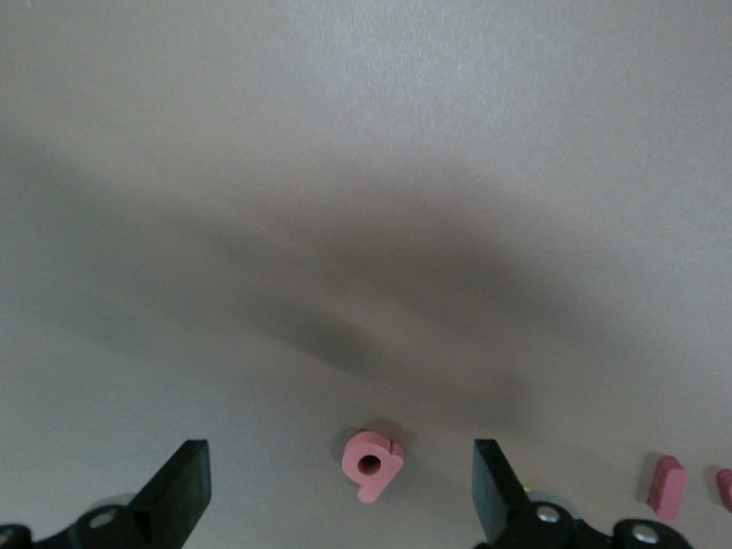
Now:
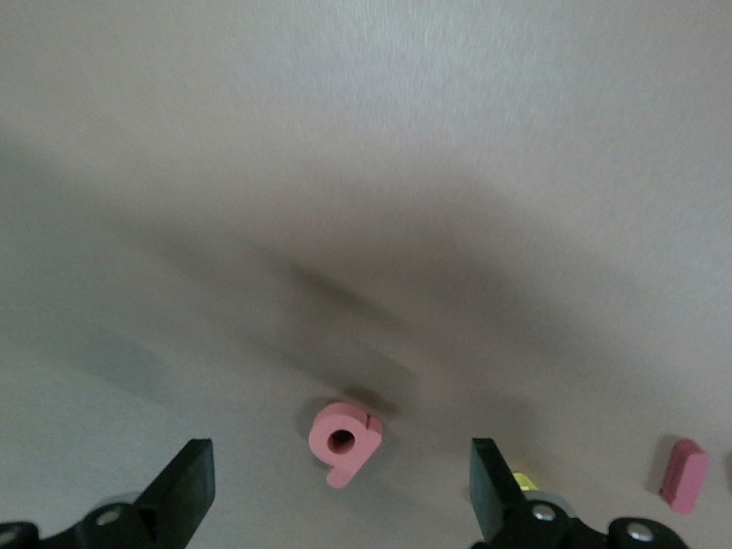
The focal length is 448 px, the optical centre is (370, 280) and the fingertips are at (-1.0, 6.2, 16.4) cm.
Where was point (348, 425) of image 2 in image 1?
[375, 451]
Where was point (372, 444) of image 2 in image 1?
[395, 466]
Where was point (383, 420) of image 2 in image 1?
[404, 445]
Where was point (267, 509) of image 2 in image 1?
[308, 521]
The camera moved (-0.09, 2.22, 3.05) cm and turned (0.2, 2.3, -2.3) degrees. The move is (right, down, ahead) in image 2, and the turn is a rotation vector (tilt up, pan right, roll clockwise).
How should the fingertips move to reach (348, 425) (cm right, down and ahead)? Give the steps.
In image 1: (375, 451)
Lens distortion: small
Corrected for the turn = (375, 451) rotated by (-0.2, -2.3, 2.3) degrees = (350, 453)
Shift in y = 453 − 425 = 28 px
Pixels from centre = 453 − 280 = 173 px
Depth = (focal length × move down − pixels from centre × move ahead) ÷ shift = (448 × 2.22 − 173 × 3.05) ÷ 28 = (994.56 − 527.65) ÷ 28 = 466.91 ÷ 28 = 16.7 cm
Right of the camera = (x − centre x) × depth ÷ focal length = (348 − 370) × 16.7 ÷ 448 = -0.8 cm
Down from the camera = (y − centre y) × depth ÷ focal length = (425 − 280) × 16.7 ÷ 448 = 5.4 cm
Offset = (right, down, depth) − fingertips = (-0.8, 5.4, 16.7) − (-1.0, 6.2, 16.4) = (0.2, -0.8, 0.3) cm
Between the fingers? yes
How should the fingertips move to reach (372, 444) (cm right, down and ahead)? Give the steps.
In image 1: (395, 466)
Lens distortion: small
Corrected for the turn = (395, 466) rotated by (-0.2, -2.3, 2.3) degrees = (370, 468)
Shift in y = 468 − 444 = 24 px
Pixels from centre = 468 − 280 = 188 px
Depth = (focal length × move down − pixels from centre × move ahead) ÷ shift = (448 × 2.22 − 188 × 3.05) ÷ 24 = (994.56 − 573.4) ÷ 24 = 421.16 ÷ 24 = 17.5 cm
Right of the camera = (x − centre x) × depth ÷ focal length = (372 − 370) × 17.5 ÷ 448 = 0.1 cm
Down from the camera = (y − centre y) × depth ÷ focal length = (444 − 280) × 17.5 ÷ 448 = 6.4 cm
Offset = (right, down, depth) − fingertips = (0.1, 6.4, 17.5) − (-1.0, 6.2, 16.4) = (1.1, 0.2, 1.1) cm
Between the fingers? maybe
